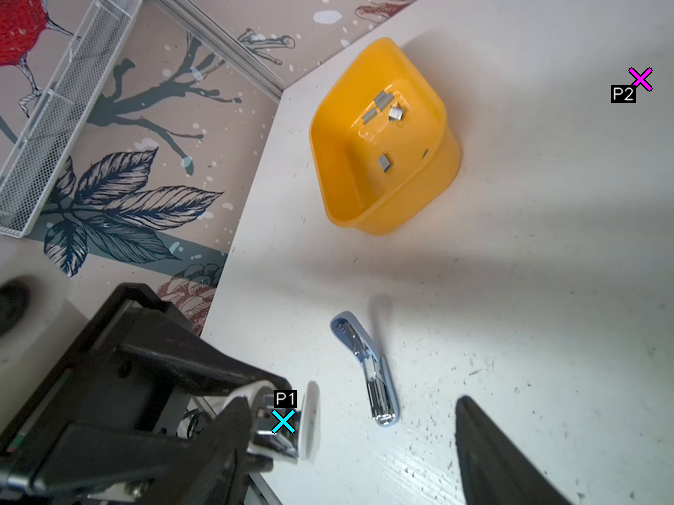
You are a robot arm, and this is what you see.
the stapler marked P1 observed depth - 12 centimeters
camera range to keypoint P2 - 20 centimeters
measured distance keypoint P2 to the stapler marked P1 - 33 centimeters
